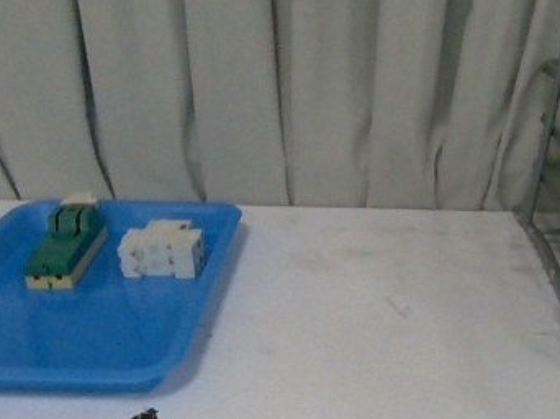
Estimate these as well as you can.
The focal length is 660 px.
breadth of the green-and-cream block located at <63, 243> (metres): 0.06
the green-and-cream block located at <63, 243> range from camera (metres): 0.66
